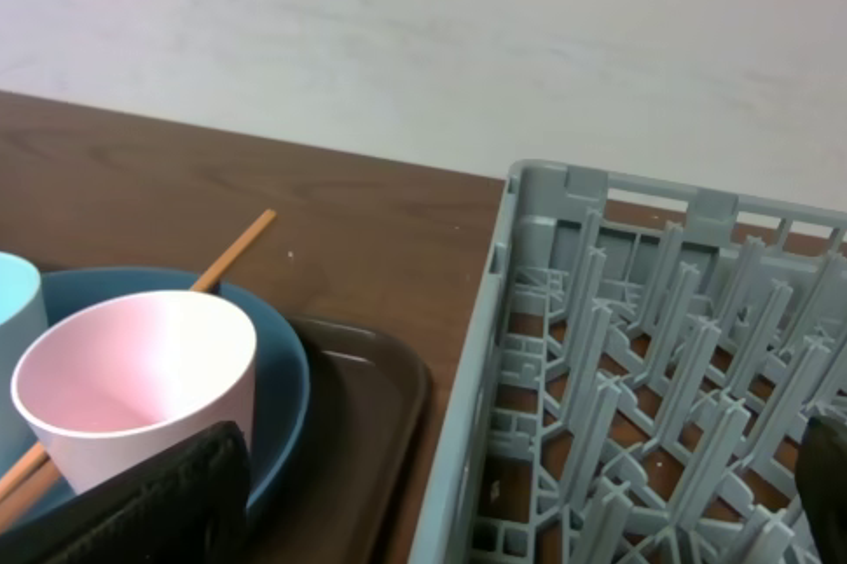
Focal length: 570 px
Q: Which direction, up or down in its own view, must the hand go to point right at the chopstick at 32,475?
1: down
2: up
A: 1
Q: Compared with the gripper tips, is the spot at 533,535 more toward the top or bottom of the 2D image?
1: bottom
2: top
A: 1
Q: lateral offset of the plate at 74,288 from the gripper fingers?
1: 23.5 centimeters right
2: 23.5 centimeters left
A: 2
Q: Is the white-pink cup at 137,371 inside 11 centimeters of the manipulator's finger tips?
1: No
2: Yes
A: 1
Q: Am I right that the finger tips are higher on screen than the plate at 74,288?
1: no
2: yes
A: 1
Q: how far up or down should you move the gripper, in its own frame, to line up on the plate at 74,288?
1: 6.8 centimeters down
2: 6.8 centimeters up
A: 1
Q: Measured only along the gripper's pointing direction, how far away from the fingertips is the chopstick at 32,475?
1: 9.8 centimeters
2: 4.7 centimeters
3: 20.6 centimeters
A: 1
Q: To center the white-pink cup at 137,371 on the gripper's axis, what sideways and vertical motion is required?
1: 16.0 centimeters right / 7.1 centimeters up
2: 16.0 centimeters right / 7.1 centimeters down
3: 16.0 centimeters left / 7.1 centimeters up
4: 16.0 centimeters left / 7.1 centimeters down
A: 4
